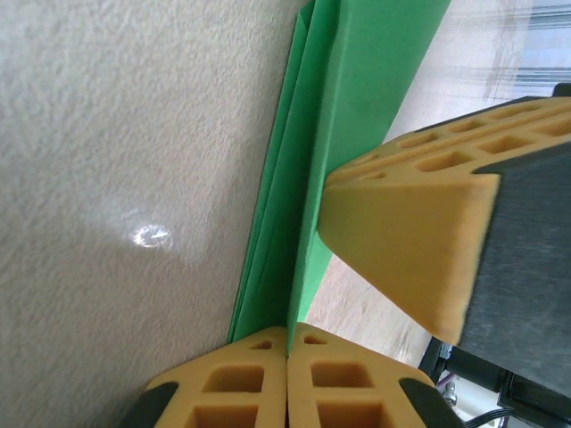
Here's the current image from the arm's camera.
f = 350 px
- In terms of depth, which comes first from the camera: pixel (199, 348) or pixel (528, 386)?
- Pixel (199, 348)
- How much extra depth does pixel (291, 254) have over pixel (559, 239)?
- 31 mm
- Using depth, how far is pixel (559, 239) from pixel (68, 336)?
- 81 mm
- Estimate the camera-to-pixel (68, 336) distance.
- 50 mm
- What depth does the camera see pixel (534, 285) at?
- 63 mm
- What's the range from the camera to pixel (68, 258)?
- 48 mm
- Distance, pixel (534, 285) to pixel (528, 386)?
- 349 mm
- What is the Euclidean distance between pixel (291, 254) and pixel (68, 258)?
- 54 mm
